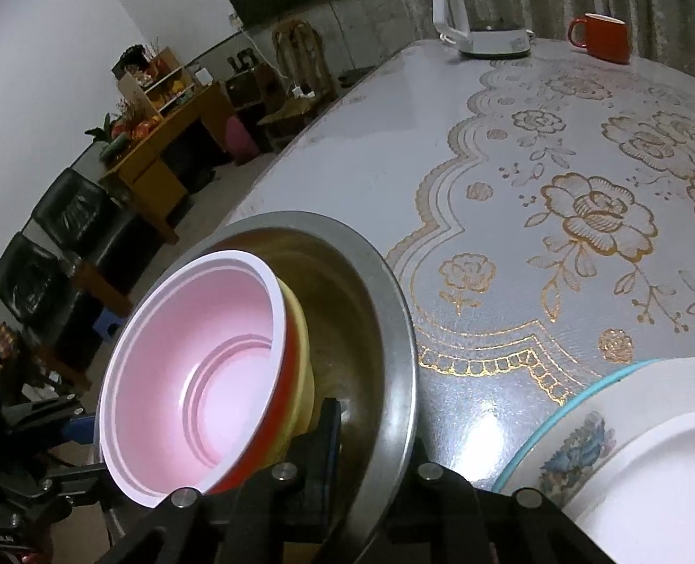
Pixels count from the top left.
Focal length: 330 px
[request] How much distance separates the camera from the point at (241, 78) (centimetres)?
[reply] It's about 203.9 centimetres away.
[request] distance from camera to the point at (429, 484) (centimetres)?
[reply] Roughly 6.8 centimetres.
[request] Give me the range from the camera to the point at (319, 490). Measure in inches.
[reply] The point at (319, 490) sits about 2.6 inches away.
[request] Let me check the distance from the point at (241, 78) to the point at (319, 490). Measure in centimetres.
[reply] They're about 267.2 centimetres apart.
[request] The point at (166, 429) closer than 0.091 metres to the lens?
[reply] No
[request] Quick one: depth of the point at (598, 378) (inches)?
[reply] Roughly 4.6 inches from the viewpoint.
